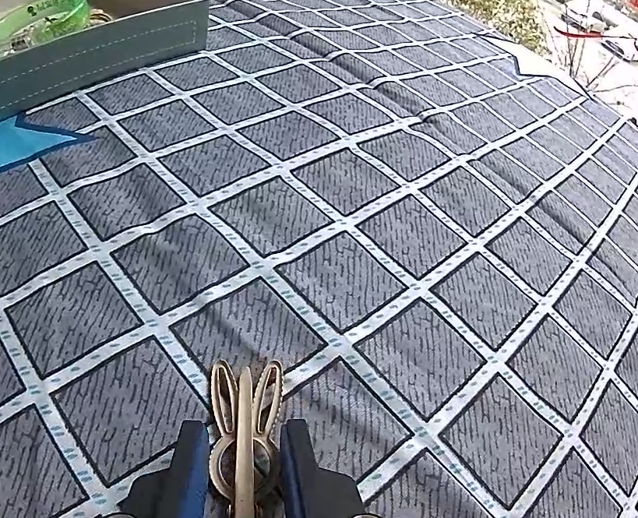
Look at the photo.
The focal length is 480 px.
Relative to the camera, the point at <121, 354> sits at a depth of 133 mm.
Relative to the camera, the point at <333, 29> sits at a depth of 341 mm.
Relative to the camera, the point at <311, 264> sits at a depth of 175 mm.
